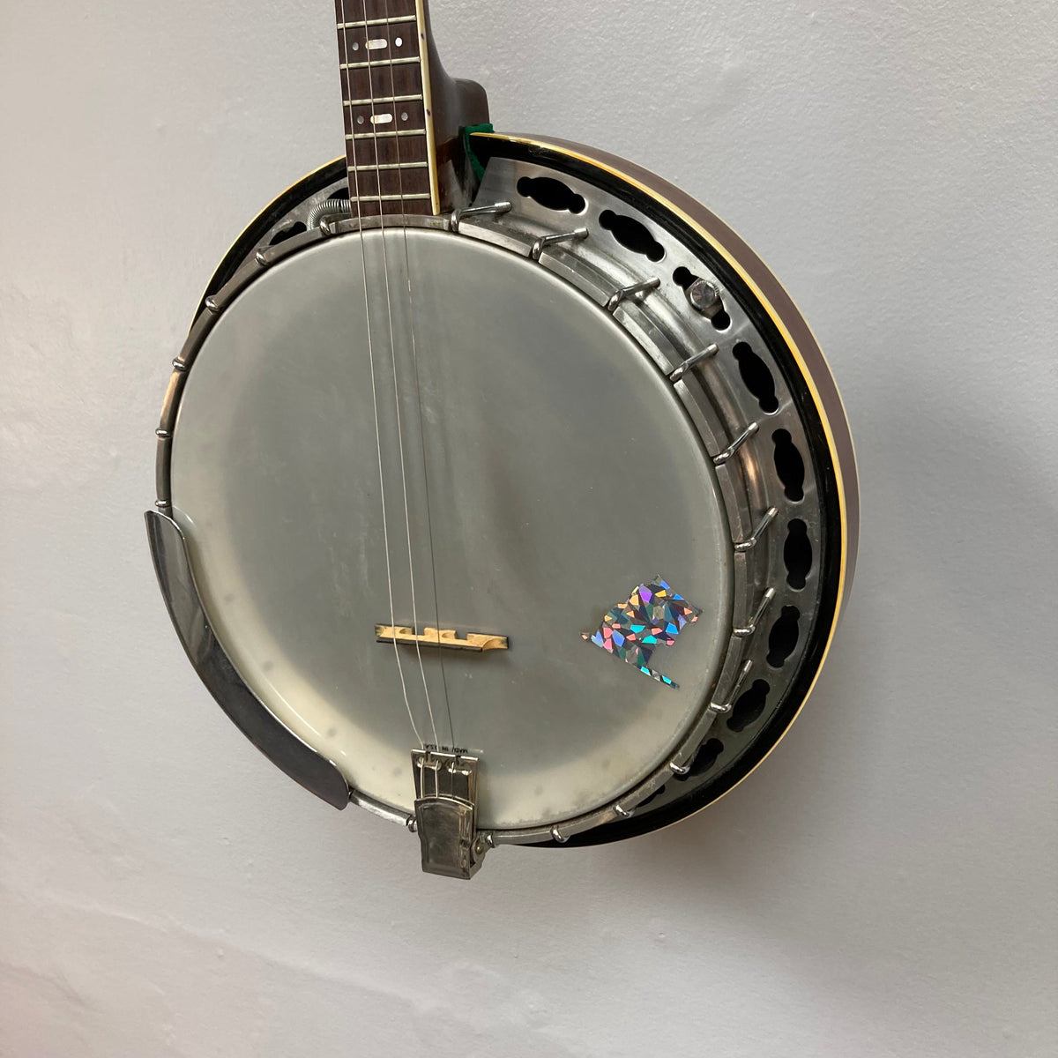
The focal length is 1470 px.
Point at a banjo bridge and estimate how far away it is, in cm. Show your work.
Pixel: (441, 638)
Edge pixels: (375, 631), (509, 644)
Span in the image = sqrt((509 - 375)^2 + (644 - 631)^2) = 135 px
Physical span: about 6.7 cm
Distance from the camera = focal length * physical span / span in the image = 1470 * 6.7 / 135 = 73.0 cm
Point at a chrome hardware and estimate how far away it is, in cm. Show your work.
Pixel: (448, 813)
Edge pixels: (438, 750), (456, 877)
Span in the image = sqrt((456 - 438)^2 + (877 - 750)^2) = 128 px
Physical span: about 6.5 cm
Distance from the camera = focal length * physical span / span in the image = 1470 * 6.5 / 128 = 74.6 cm
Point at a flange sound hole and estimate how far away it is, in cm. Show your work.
Pixel: (797, 555)
Edge pixels: (798, 518), (798, 591)
Span in the image = 591 - 518 = 73 px
Physical span: about 3.4 cm
Distance from the camera = focal length * physical span / span in the image = 1470 * 3.4 / 73 = 68.5 cm
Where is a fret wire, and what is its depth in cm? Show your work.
Pixel: (393, 197)
Edge pixels: (358, 197), (430, 196)
Span in the image = sqrt((430 - 358)^2 + (197 - 196)^2) = 72 px
Physical span: about 3.4 cm
Distance from the camera = focal length * physical span / span in the image = 1470 * 3.4 / 72 = 69.4 cm
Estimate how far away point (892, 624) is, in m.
0.808
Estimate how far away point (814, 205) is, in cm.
77.3
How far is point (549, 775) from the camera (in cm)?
73.1
